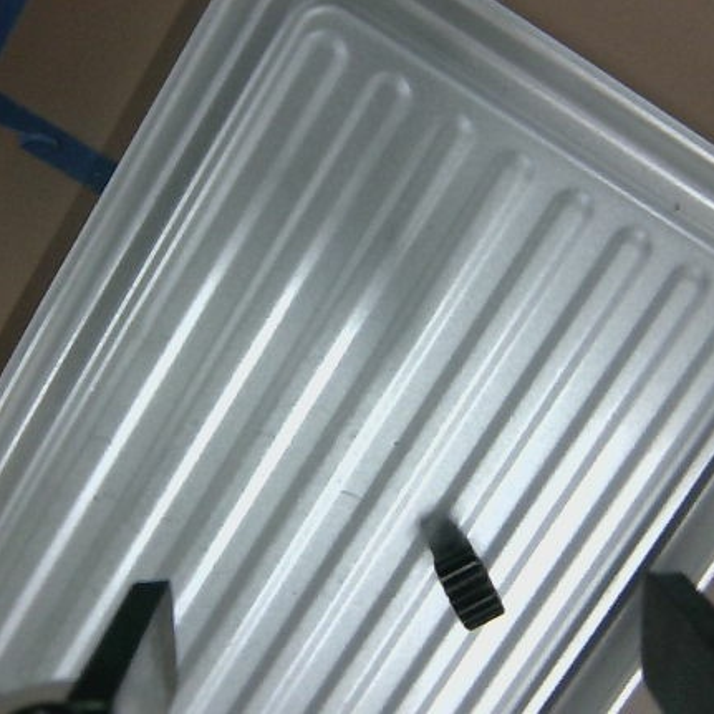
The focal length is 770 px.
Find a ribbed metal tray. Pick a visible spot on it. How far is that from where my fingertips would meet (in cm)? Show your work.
Where the fingertips would meet: at (403, 593), depth ≈ 16.0 cm
Ribbed metal tray: at (400, 270), depth ≈ 21.3 cm
Forward = object depth - fingertip depth = 21.3 - 16.0 = 5.3 cm
Right of the fingertips ≈ 0.3 cm
Down from the fingertips ≈ -7.0 cm
Total distance = √(forward² + right² + down²) = √(5.3² + 0.3² + (-7.0)²) = 8.8 cm
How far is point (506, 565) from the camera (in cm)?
22.7
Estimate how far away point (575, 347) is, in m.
0.218
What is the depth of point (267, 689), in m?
0.229
